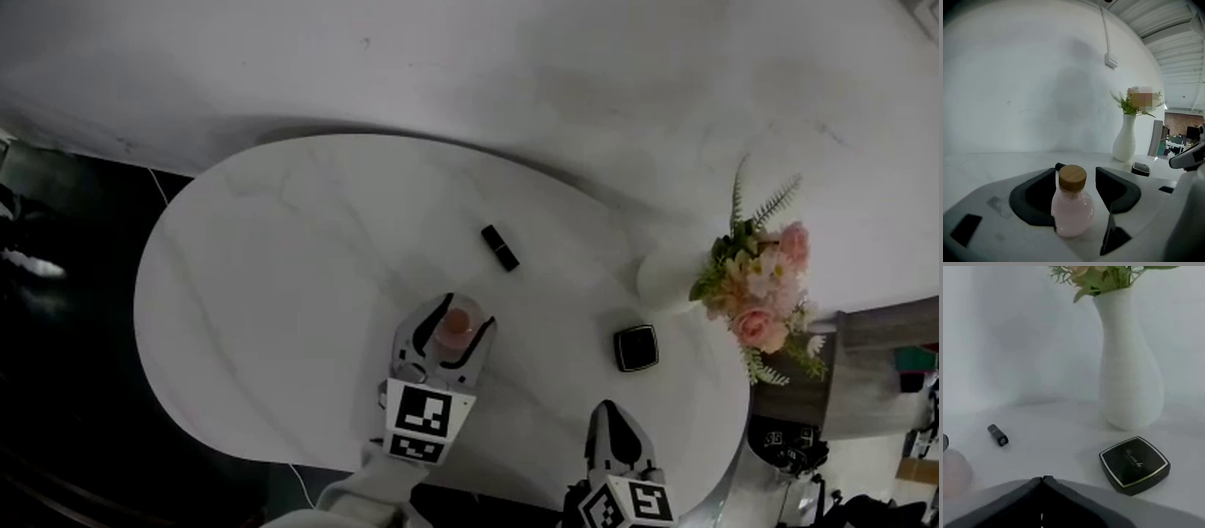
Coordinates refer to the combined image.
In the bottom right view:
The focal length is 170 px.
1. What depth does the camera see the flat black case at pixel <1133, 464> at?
18.6 centimetres
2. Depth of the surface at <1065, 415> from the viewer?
35.8 centimetres
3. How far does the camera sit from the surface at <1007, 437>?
32.9 centimetres
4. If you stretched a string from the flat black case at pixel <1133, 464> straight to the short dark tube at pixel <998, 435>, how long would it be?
24.4 centimetres
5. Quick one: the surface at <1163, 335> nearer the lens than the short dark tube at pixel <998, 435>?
No
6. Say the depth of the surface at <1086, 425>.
30.8 centimetres
